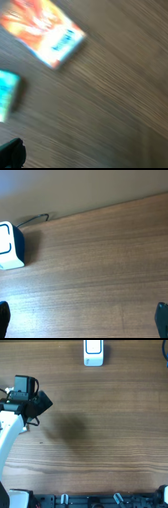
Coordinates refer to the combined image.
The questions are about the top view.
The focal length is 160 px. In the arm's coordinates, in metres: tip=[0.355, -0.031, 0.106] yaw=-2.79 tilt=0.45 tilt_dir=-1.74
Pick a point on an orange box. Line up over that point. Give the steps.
Orange box: at (40, 32)
Going straight down, the gripper lands at: (83, 109)
Gap right in the image ≈ -0.046 m
Gap up in the image ≈ 0.085 m
Image right, in the arm's axes = (cos(yaw), sin(yaw)) = (cos(-2.79), sin(-2.79)) = (-0.939, -0.344)
Image up, in the arm's axes = (-sin(yaw), cos(yaw)) = (0.344, -0.939)
Move = gap right * image right + gap up * image up = -0.046 * (-0.939, -0.344) + 0.085 * (0.344, -0.939) = (0.072, -0.064) m
Goal = tip + move = (0.355, -0.031) + (0.072, -0.064) = (0.427, -0.095) m
Distance to move = sqrt(0.072^2 + (-0.064)^2) = 0.096 m
Lined up before the move (within 0.02 m)? 0.096 >= 0.02, so no
